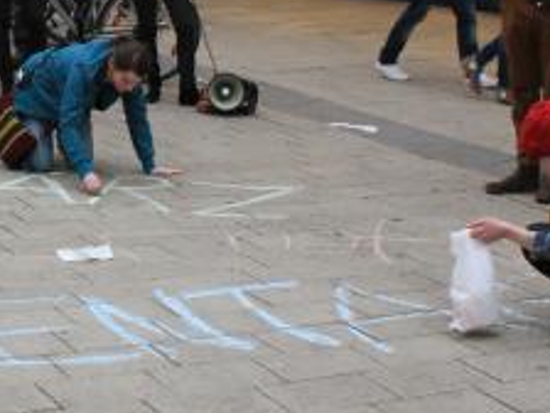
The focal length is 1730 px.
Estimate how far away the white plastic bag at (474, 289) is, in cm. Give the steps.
Opposite edges: (468, 230), (468, 336)
Physical size: about 35.1 cm
Size in the image = 336 - 230 = 106 px
Distance from the camera = focal length * physical size / size in the image = 1730 * 35.1 / 106 = 572.9 cm
